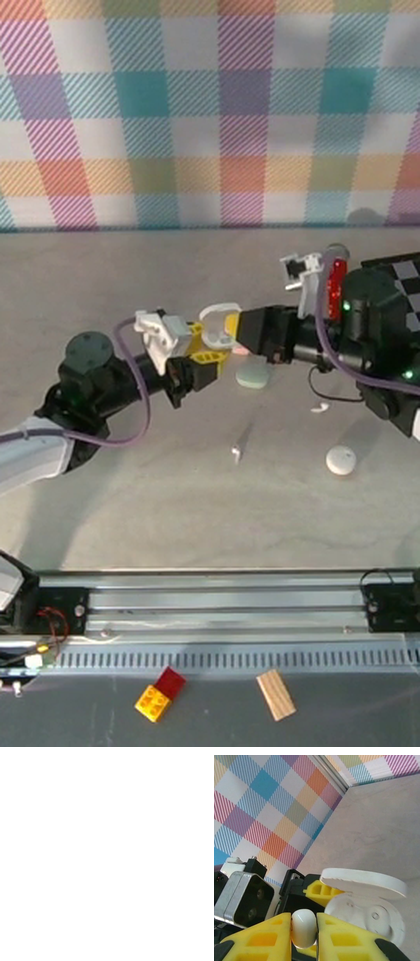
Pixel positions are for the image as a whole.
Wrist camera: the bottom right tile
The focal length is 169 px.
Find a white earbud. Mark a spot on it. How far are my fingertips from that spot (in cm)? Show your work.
Where the fingertips would meet: pixel (303, 922), depth ≈ 9.3 cm
White earbud: pixel (303, 929), depth ≈ 7.9 cm
Ahead = object depth − fingertip depth = 7.9 − 9.3 = -1.4 cm
Right of the fingertips ≈ 0.0 cm
Down from the fingertips ≈ -0.2 cm
Straight-line distance = √(ahead² + right² + down²) = √((-1.4)² + 0.0² + (-0.2)²) = 1.4 cm
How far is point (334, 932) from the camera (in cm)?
6.9
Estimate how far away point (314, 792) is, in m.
0.765
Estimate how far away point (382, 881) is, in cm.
9.9
